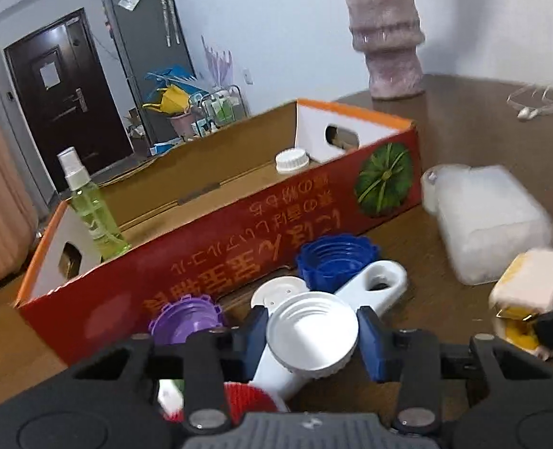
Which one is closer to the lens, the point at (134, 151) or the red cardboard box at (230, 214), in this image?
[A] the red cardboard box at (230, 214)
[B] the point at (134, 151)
[A]
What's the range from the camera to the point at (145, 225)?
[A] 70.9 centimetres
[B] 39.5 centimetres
[B]
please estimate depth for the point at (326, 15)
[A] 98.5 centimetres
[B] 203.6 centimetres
[A]
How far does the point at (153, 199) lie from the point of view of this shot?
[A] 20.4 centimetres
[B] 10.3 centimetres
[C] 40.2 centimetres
[C]
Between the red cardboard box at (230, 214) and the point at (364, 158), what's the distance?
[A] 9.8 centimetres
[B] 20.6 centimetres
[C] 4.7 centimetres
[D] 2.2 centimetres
[A]
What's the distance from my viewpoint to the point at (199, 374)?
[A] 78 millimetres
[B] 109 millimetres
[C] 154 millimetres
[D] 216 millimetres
[A]
